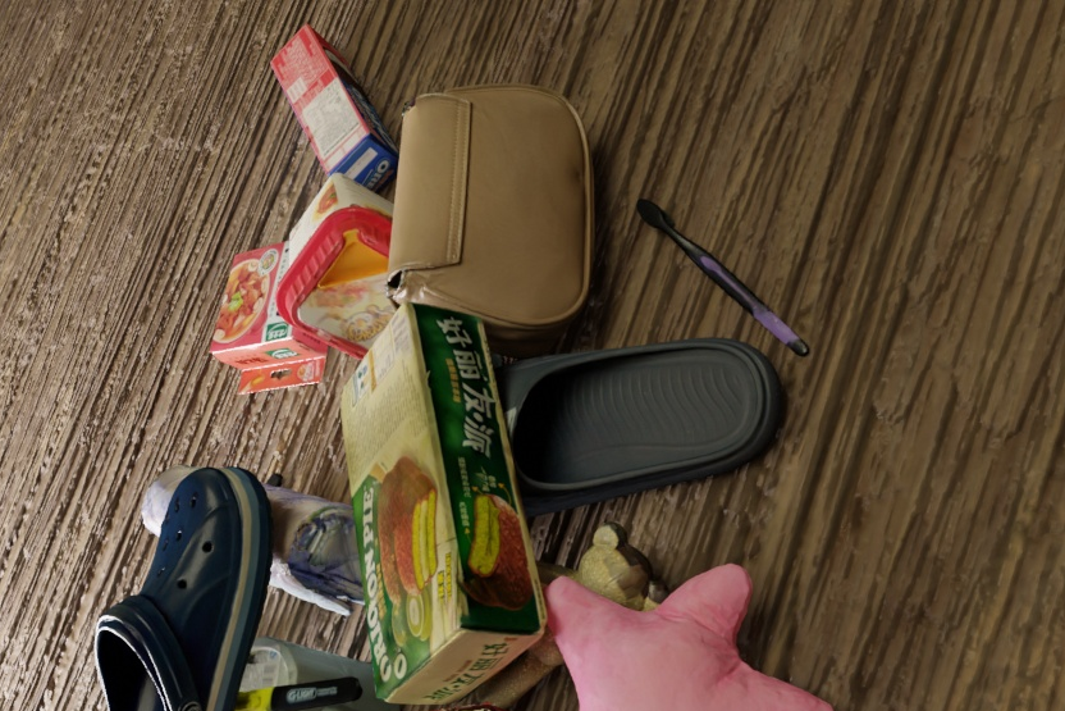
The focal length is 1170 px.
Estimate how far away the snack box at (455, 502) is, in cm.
75.6
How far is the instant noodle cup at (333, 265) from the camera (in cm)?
96.2
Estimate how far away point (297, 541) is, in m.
0.845
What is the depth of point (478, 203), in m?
0.809
